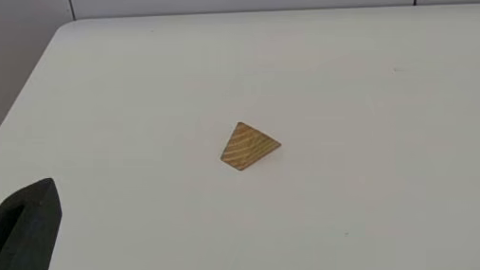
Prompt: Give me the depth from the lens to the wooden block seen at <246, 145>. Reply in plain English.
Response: Measured from the camera, the wooden block seen at <246, 145> is 503 millimeters away.

